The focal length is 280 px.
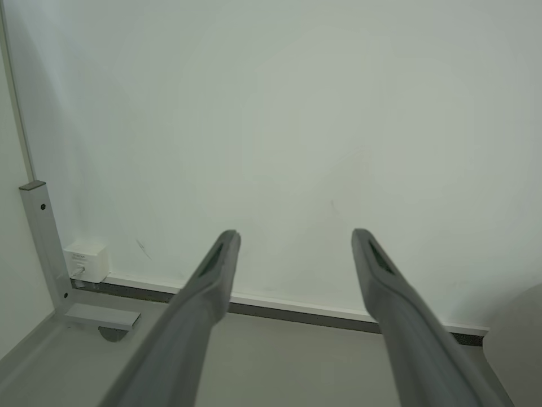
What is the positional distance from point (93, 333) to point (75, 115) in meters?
0.520

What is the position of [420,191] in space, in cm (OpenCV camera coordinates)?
(33.7, -2.8, 59.9)

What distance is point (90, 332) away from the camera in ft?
2.233

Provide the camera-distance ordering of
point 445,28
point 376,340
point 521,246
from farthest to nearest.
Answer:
point 376,340 → point 521,246 → point 445,28

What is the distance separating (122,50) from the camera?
1.873 feet

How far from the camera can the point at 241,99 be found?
57.6cm

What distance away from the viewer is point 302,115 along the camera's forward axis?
57.3 cm

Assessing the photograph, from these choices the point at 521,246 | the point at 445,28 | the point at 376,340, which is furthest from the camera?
the point at 376,340

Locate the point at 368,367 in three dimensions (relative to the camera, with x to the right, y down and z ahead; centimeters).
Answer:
(24.6, 41.7, 65.8)

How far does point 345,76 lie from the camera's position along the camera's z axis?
0.537 m

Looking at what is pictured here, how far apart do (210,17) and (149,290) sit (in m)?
0.679

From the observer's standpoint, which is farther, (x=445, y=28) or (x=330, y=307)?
(x=330, y=307)

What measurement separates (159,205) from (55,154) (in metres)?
0.268

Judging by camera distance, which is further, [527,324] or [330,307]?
[330,307]

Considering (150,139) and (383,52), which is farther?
(150,139)

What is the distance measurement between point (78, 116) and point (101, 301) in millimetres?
482

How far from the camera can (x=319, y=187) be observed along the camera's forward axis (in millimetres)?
624

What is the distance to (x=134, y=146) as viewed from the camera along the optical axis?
2.097ft

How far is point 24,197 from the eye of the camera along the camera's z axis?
0.524 meters

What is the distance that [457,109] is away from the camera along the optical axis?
53.0 cm

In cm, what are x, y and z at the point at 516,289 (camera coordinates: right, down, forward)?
(64.7, 22.5, 65.7)

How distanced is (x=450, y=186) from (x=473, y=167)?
0.062m

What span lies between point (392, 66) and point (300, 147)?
0.768 feet
